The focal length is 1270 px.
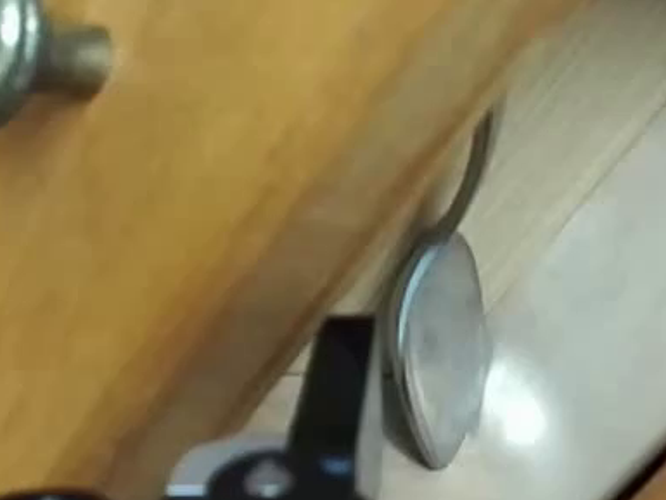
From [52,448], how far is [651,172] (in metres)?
0.164

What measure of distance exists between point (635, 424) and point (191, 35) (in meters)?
0.171

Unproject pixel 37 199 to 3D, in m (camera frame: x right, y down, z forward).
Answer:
(-0.038, -0.007, 0.169)

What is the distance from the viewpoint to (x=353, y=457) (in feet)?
0.415

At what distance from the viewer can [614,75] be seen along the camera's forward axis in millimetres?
257

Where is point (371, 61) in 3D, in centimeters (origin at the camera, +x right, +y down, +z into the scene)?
(0.4, -1.9, 12.5)

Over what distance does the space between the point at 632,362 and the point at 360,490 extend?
0.177 meters

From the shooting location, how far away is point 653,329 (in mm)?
280

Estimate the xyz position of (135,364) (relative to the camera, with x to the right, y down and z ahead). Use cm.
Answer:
(-2.2, 1.3, 15.0)

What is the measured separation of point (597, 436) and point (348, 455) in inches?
6.88

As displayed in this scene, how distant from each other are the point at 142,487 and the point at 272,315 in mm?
32

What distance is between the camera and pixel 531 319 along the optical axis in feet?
0.998

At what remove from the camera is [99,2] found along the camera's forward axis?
160mm

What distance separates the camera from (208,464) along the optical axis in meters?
0.133

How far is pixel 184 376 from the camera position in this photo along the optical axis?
14.9cm

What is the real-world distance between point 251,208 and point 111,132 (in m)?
0.028

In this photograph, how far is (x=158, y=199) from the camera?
0.149 m

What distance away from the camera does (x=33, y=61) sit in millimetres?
149
